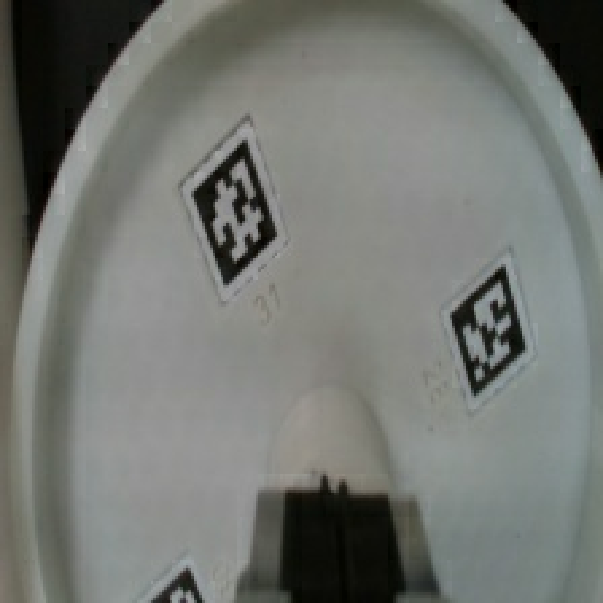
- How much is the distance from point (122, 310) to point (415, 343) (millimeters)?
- 99 millimetres or so.
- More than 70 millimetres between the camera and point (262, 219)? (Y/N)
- Y
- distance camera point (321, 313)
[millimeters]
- Roughly 144 millimetres.
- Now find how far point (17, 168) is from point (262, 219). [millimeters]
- About 76 millimetres, straight-line.
